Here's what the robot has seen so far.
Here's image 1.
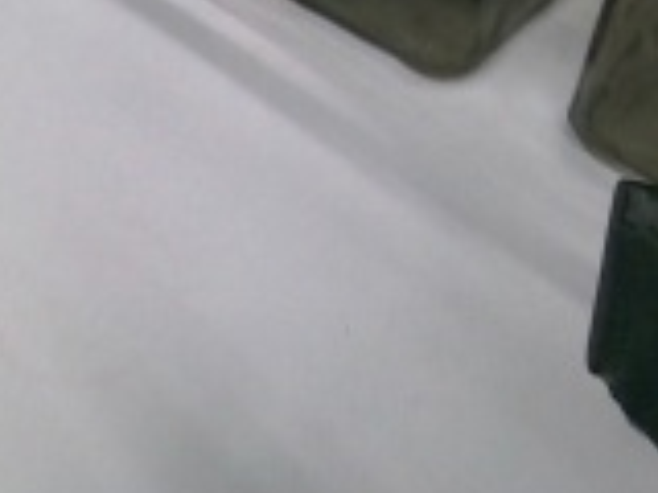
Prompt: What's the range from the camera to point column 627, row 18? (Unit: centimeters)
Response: 16.6

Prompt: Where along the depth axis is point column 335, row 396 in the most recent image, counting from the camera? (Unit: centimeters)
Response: 16.6

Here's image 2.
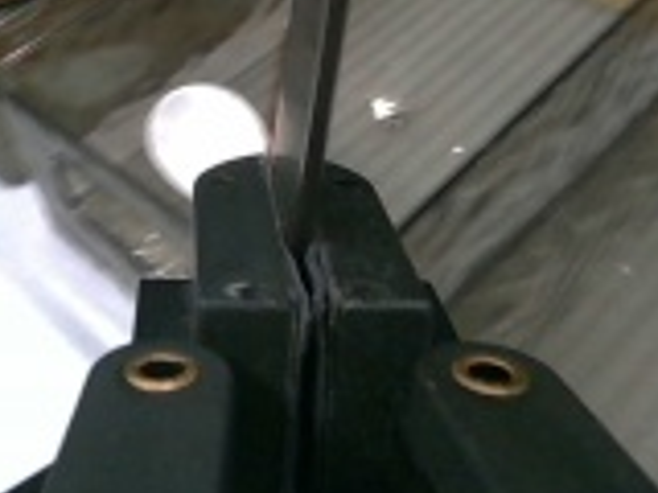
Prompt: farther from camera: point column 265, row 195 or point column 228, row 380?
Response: point column 265, row 195

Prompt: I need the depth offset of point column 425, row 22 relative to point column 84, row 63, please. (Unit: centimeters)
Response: 6.8

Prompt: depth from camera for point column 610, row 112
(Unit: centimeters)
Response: 32.0

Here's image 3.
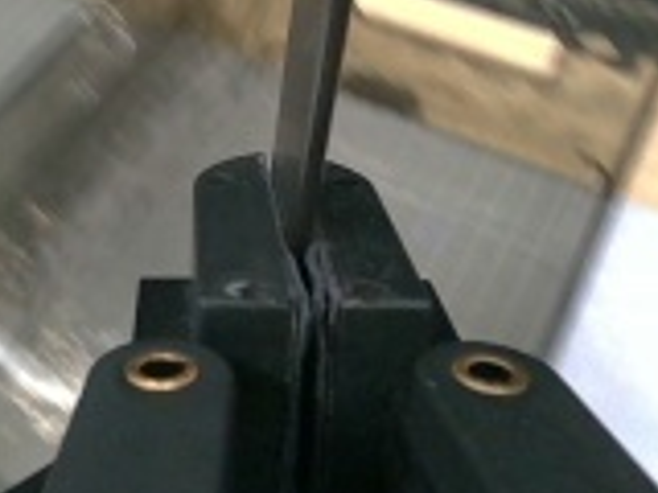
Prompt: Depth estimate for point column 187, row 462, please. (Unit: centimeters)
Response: 6.1

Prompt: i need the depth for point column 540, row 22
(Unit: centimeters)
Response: 32.8

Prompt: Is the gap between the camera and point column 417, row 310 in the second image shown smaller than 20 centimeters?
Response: yes

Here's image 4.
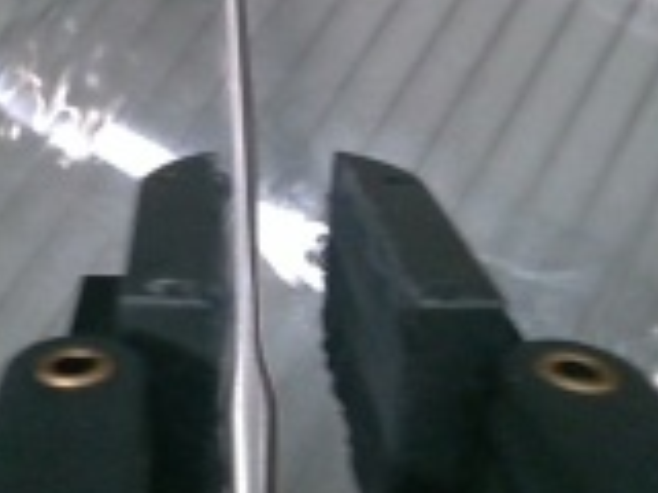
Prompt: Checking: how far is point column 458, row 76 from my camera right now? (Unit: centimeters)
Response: 18.3

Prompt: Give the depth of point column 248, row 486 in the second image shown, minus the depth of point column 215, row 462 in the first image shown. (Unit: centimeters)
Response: -7.8

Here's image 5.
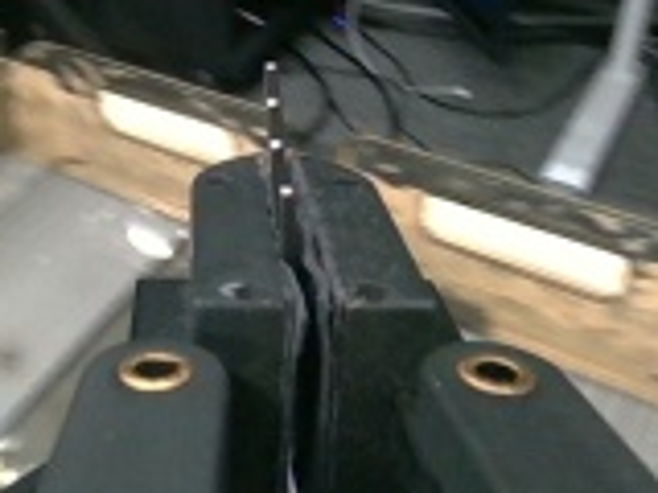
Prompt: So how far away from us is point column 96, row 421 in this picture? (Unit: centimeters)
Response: 6.3

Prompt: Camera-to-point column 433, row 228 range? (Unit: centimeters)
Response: 39.8

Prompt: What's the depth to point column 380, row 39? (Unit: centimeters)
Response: 181.9

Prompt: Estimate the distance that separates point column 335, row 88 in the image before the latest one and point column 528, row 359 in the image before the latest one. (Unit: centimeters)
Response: 11.0

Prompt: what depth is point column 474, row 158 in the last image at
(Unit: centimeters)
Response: 156.3

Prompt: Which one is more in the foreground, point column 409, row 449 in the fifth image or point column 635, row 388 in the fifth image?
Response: point column 409, row 449 in the fifth image

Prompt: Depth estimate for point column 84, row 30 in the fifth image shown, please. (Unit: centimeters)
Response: 152.9

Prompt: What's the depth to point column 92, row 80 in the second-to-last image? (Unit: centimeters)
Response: 17.2

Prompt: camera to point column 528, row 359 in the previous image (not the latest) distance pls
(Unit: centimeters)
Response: 7.7

